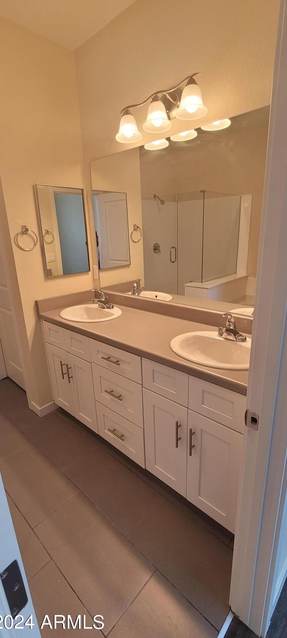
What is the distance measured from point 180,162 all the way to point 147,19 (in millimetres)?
770

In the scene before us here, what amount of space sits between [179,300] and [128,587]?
1.40 meters

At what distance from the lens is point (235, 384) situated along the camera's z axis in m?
1.01

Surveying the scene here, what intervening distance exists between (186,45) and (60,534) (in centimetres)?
251

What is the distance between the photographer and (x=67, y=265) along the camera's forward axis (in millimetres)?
2191

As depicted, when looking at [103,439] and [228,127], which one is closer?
[228,127]

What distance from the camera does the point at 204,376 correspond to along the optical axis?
3.60ft

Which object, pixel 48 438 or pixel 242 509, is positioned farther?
pixel 48 438

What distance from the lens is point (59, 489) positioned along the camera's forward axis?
1607mm

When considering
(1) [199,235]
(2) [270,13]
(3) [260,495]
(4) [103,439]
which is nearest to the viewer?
(3) [260,495]

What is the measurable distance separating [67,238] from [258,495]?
1993mm

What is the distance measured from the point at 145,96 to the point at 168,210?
0.66 meters

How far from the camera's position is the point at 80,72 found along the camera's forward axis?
76.4 inches

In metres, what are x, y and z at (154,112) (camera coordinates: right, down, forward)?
(0.06, -1.13, 1.51)

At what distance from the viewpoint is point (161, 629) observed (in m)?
1.03

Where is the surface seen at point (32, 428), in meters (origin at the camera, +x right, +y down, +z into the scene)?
(-0.86, 0.84, 2.14)

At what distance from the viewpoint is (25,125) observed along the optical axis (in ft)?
5.88

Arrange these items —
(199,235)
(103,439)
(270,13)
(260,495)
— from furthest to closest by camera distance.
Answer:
(103,439)
(199,235)
(270,13)
(260,495)

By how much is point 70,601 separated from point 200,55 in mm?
2494

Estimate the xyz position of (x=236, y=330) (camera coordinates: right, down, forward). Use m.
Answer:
(0.47, 0.06, 1.41)

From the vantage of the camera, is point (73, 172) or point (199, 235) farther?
point (73, 172)

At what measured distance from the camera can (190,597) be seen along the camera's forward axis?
3.65 ft

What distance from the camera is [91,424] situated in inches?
74.6
